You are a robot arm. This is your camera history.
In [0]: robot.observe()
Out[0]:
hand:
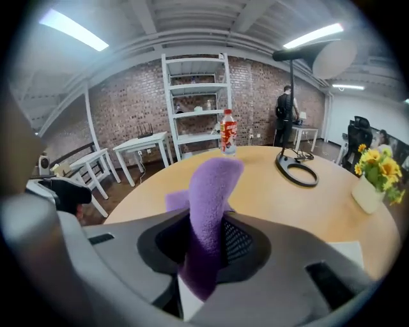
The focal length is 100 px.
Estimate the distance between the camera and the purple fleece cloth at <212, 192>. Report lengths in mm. 87
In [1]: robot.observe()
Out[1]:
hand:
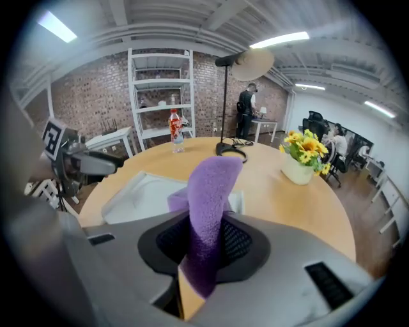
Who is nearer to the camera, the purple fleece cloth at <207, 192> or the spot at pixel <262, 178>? purple fleece cloth at <207, 192>
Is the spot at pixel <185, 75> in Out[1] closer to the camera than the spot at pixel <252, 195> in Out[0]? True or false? False
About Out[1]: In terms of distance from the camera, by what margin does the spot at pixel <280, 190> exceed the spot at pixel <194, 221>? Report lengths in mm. 184
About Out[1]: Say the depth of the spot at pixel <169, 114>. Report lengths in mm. 2026
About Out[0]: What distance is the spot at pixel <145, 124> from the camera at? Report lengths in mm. 1897
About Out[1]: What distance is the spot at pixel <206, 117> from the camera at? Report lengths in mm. 2470
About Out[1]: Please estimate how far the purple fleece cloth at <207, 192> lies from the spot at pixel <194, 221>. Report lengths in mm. 31
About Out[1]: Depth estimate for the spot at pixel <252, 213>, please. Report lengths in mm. 210
